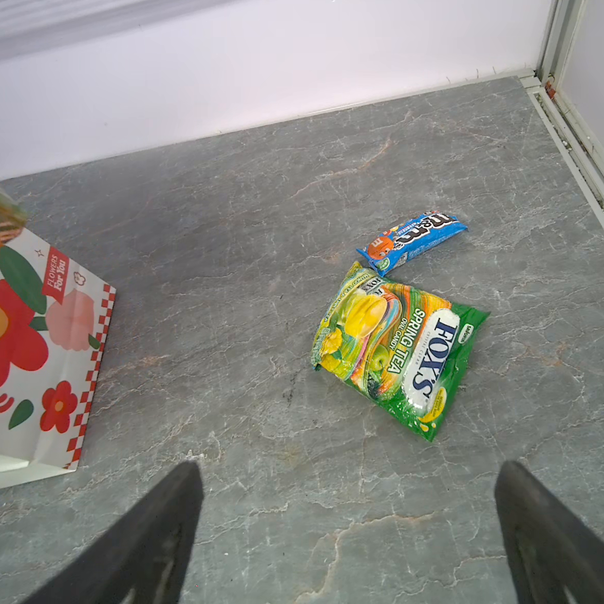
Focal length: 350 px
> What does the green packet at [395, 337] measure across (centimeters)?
~14.1 centimeters
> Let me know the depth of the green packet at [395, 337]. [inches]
~12.8 inches
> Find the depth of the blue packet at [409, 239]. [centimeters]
~38.3 centimeters
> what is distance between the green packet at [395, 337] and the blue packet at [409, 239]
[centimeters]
~11.3 centimeters
